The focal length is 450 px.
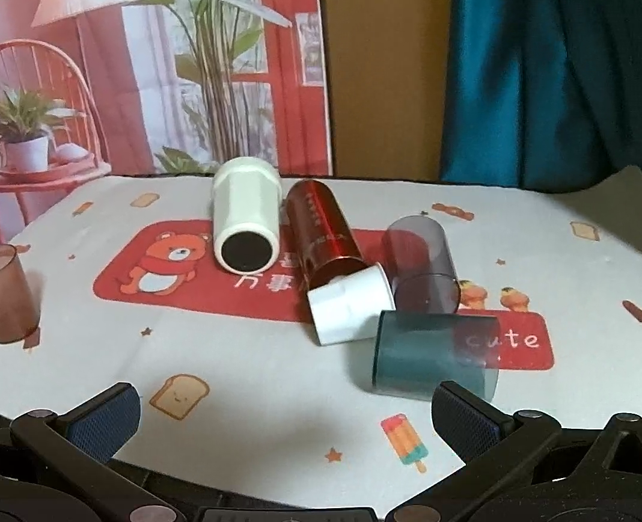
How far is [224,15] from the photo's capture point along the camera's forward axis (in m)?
0.76

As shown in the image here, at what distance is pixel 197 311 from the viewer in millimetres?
443

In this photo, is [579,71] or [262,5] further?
[262,5]

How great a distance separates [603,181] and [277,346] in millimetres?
553

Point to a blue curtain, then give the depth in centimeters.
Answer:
(578, 9), 40.0 centimeters

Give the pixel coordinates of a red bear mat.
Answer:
[187, 273]

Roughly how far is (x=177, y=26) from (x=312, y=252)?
0.62 meters

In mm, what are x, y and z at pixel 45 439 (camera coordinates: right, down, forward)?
(-53, 34, 70)

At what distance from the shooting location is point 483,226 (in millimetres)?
555

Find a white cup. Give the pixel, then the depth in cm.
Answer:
[246,222], 45.4 cm

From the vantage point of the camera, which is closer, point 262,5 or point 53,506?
point 53,506

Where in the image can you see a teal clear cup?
[434,353]

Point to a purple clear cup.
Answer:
(422,263)

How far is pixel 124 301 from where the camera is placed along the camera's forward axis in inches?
18.14

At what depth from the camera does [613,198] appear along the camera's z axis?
56.5cm

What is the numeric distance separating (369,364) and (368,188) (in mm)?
344

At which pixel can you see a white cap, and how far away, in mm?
(351, 307), 369 mm

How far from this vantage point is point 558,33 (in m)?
0.45

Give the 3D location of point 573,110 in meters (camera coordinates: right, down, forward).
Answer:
(0.348, -0.207, 0.520)

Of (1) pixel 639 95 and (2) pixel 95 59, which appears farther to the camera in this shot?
(2) pixel 95 59

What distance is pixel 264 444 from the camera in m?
0.31

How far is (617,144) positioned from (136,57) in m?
0.87

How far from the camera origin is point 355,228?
0.56 m
